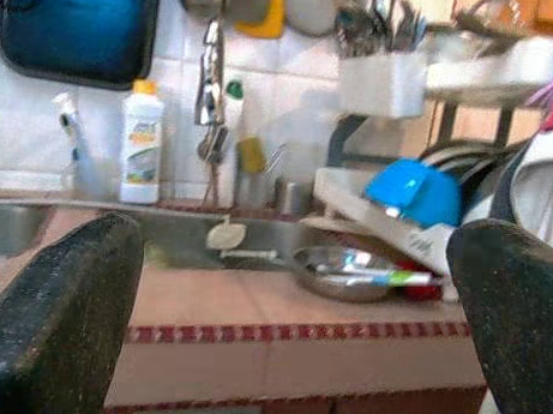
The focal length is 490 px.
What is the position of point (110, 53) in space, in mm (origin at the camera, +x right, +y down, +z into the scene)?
(-297, -275, 842)

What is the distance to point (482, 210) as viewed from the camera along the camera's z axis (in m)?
0.626

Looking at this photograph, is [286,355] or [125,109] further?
[125,109]

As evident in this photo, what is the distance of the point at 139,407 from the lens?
44.6cm

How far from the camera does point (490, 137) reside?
3.650 ft

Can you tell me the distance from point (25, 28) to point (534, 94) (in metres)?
0.777

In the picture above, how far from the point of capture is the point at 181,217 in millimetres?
885

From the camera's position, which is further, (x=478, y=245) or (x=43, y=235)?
(x=43, y=235)

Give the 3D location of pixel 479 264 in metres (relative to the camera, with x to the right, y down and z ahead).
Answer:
(0.038, 0.011, 0.092)

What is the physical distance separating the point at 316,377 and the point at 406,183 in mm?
286

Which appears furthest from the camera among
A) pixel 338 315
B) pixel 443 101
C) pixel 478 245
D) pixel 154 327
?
pixel 443 101

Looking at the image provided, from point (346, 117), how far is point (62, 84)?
56.9cm

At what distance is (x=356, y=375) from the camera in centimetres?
50.3

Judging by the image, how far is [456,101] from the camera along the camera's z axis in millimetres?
761

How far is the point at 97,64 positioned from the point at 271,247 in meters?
0.470

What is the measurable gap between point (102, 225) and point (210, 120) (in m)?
0.685

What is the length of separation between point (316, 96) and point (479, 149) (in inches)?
15.02

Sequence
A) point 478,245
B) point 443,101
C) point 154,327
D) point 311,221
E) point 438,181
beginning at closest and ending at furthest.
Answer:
1. point 478,245
2. point 154,327
3. point 438,181
4. point 443,101
5. point 311,221

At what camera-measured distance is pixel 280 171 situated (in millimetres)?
996

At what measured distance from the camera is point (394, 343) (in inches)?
19.93

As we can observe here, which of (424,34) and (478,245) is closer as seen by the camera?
(478,245)

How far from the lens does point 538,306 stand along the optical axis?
0.073 metres

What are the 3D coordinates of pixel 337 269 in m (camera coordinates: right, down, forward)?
(0.077, 0.079, 0.618)
